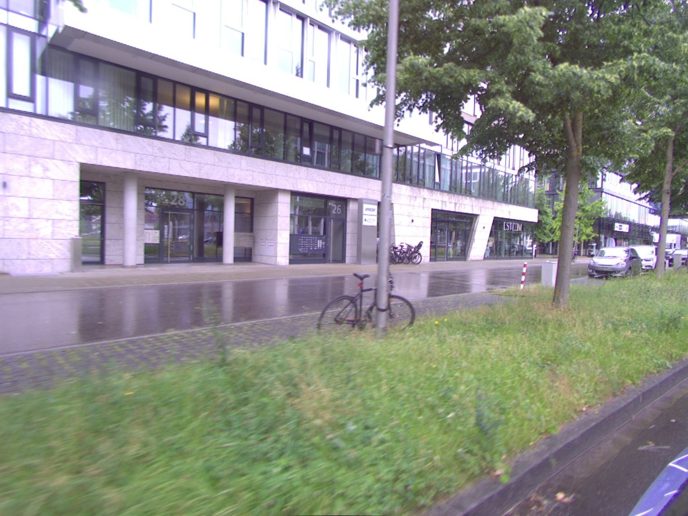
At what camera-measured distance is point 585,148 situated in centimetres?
906

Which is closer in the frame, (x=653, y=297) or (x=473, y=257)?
(x=653, y=297)

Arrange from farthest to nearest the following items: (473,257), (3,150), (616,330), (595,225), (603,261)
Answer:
1. (595,225)
2. (473,257)
3. (603,261)
4. (3,150)
5. (616,330)

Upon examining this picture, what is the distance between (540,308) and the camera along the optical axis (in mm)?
7811

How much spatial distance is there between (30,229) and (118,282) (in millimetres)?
3990

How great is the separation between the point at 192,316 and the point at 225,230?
36.9 ft

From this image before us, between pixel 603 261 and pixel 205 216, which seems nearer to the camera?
pixel 603 261

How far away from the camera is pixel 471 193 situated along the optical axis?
31.6m

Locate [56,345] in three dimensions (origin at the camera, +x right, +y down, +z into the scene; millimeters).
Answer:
(-9093, 2684, 13458)

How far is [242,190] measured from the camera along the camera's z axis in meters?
20.5

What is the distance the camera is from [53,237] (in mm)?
13398

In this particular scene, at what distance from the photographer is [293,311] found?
856 centimetres

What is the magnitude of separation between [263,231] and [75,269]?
8595mm

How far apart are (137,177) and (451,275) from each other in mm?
13447

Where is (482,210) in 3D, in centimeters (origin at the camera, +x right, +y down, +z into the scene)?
(1043, -347, 3226)

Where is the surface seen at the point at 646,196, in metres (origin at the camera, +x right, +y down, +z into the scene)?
(15.76, -3.10, 22.42)

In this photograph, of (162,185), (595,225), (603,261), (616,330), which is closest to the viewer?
(616,330)

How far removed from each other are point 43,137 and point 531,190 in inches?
2671

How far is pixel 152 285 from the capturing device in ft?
37.8

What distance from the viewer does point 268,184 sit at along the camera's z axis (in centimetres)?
1894

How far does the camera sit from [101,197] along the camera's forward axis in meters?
16.7

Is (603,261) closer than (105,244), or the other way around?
(105,244)

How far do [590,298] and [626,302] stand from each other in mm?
628
